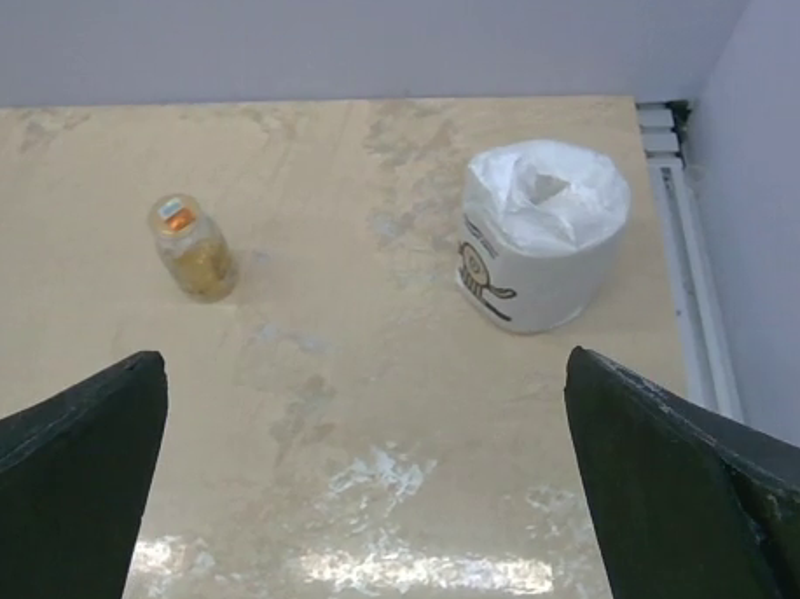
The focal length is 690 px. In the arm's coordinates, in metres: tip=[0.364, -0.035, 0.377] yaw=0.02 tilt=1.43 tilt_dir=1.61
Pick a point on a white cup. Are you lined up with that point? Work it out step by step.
White cup: at (544, 240)
Going straight down, the gripper lands at: (416, 593)
Gap right in the picture ≈ 0.092 m
Gap up in the picture ≈ 0.192 m
Picture right, in the arm's axes = (cos(yaw), sin(yaw)) = (cos(0.02), sin(0.02)) = (1.000, 0.020)
Picture up, in the arm's axes = (-sin(yaw), cos(yaw)) = (-0.020, 1.000)
Move = gap right * picture right + gap up * picture up = 0.092 * (1.000, 0.020) + 0.192 * (-0.020, 1.000) = (0.088, 0.194) m
Target = tip + move = (0.364, -0.035) + (0.088, 0.194) = (0.452, 0.159) m
Distance to move = sqrt(0.088^2 + 0.194^2) = 0.213 m
Lined up (within 0.02 m)? 0.213 >= 0.02, so no
